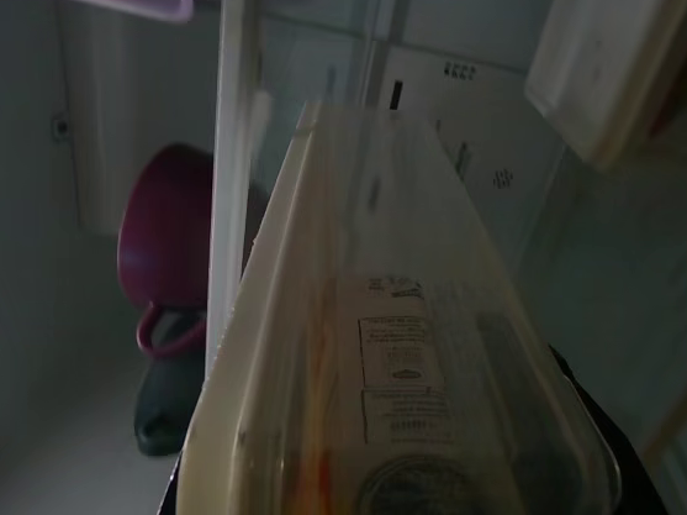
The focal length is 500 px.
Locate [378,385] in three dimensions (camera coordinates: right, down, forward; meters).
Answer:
(0.005, 0.019, 0.072)

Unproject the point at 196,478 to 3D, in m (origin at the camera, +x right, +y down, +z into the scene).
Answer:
(-0.019, 0.028, 0.064)

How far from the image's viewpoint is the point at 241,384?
0.07 metres

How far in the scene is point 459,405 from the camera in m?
0.07

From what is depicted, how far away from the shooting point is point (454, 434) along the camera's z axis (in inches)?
2.61

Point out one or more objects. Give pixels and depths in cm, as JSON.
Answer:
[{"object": "container", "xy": [407, 371], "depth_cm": 7.6}]

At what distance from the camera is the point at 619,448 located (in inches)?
2.74

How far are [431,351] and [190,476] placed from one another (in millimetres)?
39

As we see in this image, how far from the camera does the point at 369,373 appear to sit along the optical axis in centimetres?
7.4

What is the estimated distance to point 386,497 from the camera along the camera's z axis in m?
0.06

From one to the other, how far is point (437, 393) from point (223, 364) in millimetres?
32

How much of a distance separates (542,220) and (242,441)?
307 mm

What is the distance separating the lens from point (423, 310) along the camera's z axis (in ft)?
0.29

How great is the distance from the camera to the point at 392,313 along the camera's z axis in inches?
3.49
